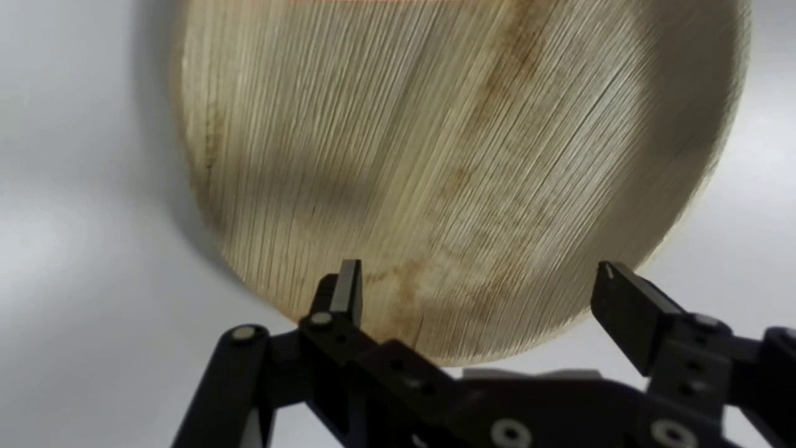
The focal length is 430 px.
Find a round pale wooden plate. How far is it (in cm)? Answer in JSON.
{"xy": [468, 142], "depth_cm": 22.0}
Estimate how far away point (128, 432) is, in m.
0.268
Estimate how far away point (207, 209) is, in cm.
20.4
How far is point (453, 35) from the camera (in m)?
0.201
